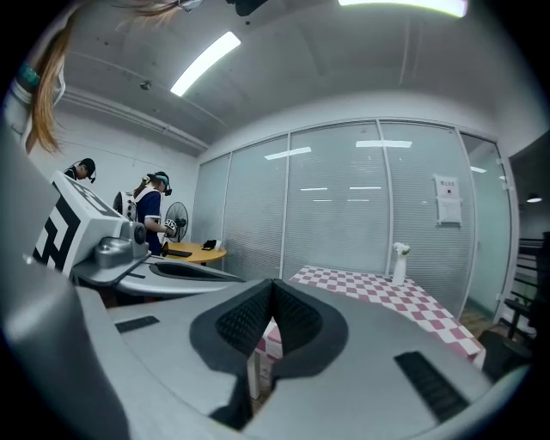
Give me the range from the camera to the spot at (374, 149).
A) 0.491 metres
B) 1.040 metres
B
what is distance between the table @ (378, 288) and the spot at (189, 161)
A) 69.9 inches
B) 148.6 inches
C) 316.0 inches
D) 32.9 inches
B
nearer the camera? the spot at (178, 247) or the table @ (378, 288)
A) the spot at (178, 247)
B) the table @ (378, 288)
B
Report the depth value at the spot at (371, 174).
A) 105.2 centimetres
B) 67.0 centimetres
A
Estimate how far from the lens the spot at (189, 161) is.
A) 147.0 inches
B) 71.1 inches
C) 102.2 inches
C
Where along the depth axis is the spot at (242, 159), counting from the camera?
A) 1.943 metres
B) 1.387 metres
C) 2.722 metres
A
